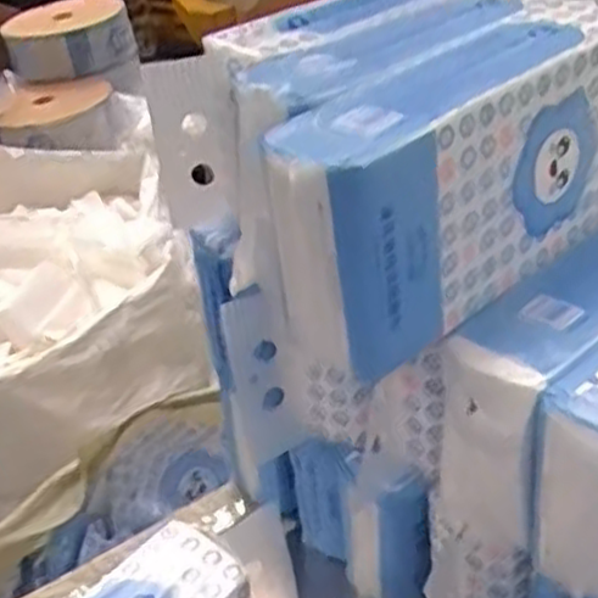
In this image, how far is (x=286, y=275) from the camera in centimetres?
58.1

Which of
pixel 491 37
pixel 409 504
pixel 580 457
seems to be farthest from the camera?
pixel 409 504

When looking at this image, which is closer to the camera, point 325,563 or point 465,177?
point 465,177

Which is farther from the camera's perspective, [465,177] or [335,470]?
[335,470]

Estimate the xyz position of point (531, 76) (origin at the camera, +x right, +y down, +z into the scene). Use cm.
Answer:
(14.7, -14.1, 57.4)

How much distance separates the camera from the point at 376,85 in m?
0.587

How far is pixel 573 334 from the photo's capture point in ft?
1.991

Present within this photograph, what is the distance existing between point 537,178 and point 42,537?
0.740 metres

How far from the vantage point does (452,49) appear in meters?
0.626

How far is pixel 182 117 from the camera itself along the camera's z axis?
0.689 m

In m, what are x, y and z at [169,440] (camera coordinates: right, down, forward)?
(-0.165, 0.181, 1.146)

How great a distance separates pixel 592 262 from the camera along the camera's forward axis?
67.2 centimetres

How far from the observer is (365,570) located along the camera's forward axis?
778 millimetres

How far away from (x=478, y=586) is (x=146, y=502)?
540 mm

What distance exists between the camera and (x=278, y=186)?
0.526 m

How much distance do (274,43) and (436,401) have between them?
0.943 feet

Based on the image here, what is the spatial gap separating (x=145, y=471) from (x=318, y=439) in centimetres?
42.6

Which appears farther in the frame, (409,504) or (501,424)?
(409,504)

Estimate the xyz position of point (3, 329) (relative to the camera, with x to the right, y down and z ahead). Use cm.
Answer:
(-54.8, 5.6, 166.3)

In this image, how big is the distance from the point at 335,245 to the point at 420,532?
1.046 feet

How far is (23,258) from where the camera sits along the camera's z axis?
5.945 feet

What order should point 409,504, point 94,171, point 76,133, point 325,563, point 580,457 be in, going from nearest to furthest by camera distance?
point 580,457 → point 409,504 → point 325,563 → point 94,171 → point 76,133

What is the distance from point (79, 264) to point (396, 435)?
3.941 feet
